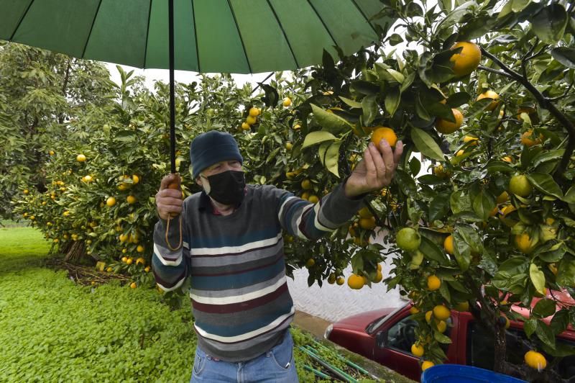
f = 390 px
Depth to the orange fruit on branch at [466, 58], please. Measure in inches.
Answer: 33.1 in.
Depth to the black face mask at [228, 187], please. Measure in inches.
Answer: 53.6 in.
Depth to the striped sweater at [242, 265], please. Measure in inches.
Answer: 52.4 in.
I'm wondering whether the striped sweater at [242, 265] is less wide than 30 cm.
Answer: No.
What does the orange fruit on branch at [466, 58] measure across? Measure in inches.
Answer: 3.1 in.
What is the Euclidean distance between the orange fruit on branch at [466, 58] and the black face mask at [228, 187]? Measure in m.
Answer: 0.840 m.
